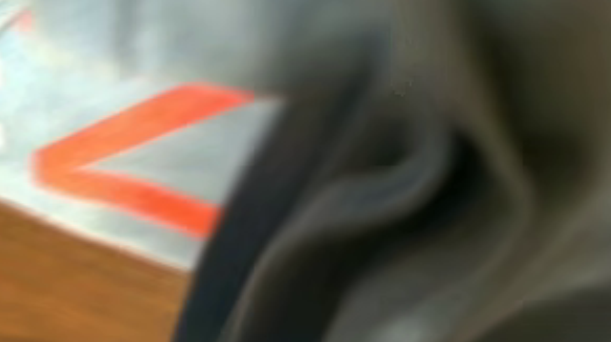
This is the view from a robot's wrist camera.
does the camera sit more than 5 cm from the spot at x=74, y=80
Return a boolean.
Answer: True
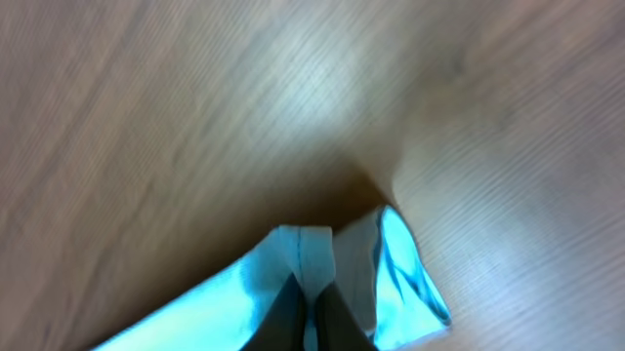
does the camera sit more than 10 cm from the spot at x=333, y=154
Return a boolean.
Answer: True
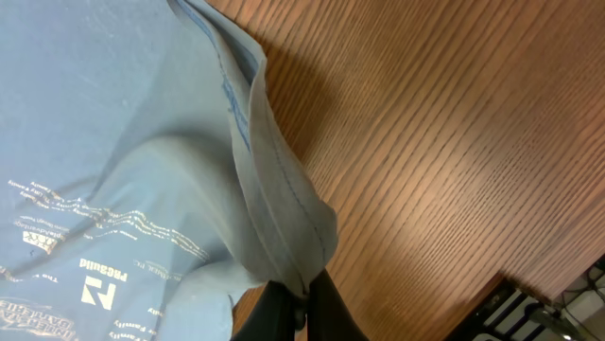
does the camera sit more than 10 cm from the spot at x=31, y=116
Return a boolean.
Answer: True
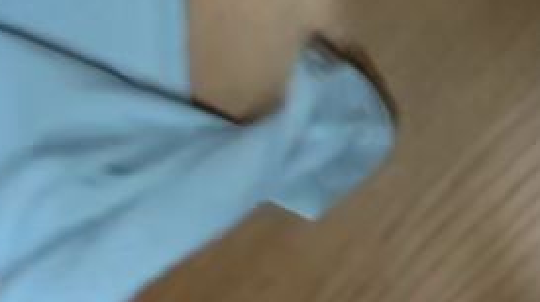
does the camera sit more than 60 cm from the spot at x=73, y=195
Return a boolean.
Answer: False
